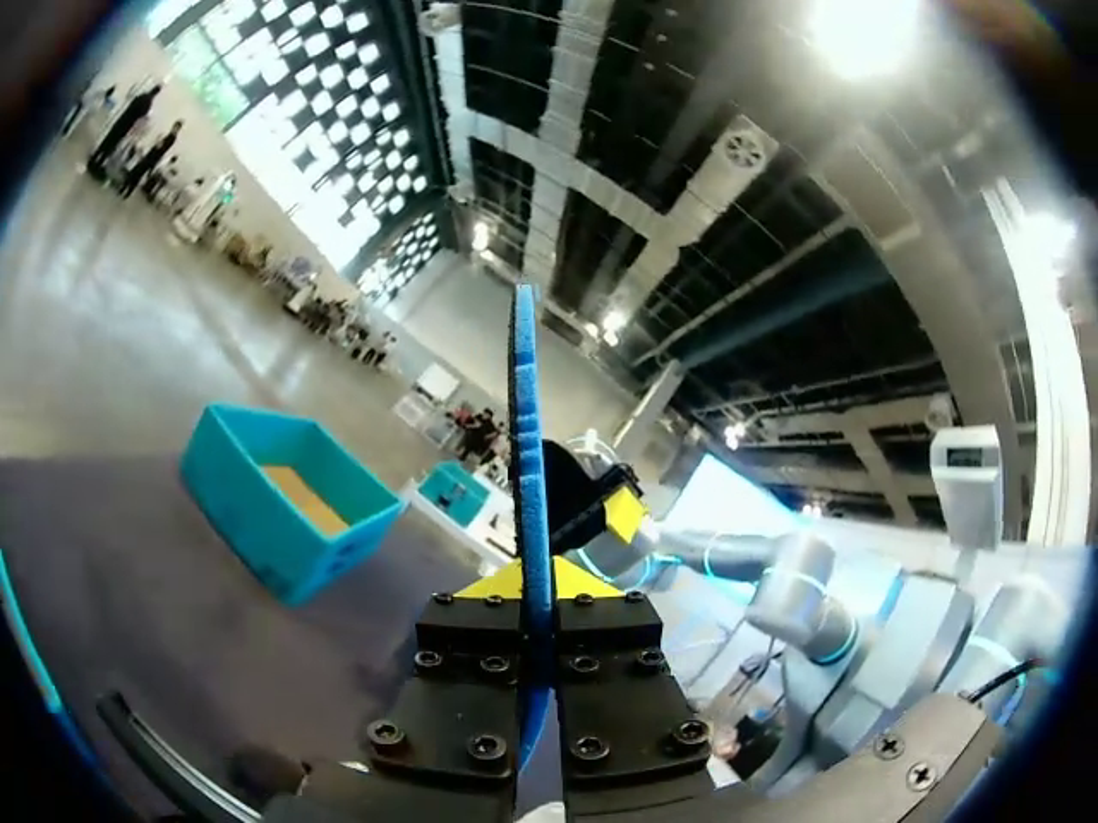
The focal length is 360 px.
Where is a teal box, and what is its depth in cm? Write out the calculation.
Location: (448, 487)
Opposite edges: (432, 472), (480, 512)
Span in pixels = √((480 - 432)² + (512 - 472)²) = 62 px
Actual span ≈ 28.2 cm
Depth = focal length × actual span / span in pixels = 360 × 28.2 / 62 = 163.7 cm
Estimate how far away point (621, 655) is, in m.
0.07
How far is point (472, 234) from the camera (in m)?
7.67
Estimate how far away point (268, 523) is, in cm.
36.7
